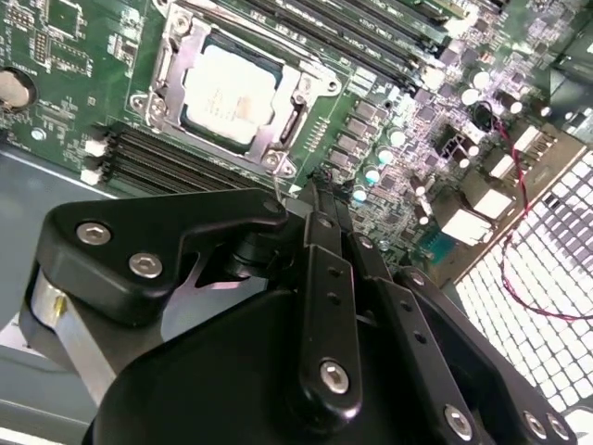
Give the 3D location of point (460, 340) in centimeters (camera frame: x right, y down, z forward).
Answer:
(4.4, 3.2, 9.8)

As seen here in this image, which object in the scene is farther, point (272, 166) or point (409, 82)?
point (272, 166)

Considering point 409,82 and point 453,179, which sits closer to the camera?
point 409,82

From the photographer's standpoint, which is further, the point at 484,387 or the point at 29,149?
the point at 29,149

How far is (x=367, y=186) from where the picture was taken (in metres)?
0.23

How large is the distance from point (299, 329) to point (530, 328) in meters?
0.14

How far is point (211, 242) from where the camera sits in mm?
95

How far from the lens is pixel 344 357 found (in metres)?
0.07

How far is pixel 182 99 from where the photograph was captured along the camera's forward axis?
0.650 ft

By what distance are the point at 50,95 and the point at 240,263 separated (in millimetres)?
180

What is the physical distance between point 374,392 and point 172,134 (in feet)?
0.61

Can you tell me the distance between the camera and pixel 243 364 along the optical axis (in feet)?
0.21

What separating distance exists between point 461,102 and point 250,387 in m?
0.19

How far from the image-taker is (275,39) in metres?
0.18

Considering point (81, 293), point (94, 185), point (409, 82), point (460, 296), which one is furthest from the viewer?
point (94, 185)

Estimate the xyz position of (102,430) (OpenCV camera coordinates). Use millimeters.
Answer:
(-26, 28, 49)

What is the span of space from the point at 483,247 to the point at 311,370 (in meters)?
0.18

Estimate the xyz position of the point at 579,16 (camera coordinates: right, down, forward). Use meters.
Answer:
(0.135, -0.097, 0.172)

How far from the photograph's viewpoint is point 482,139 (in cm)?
20.7

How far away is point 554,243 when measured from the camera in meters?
0.17

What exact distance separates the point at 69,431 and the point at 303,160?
167 mm

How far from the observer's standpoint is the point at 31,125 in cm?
21.9

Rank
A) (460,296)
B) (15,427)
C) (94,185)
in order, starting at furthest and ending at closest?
1. (94,185)
2. (460,296)
3. (15,427)
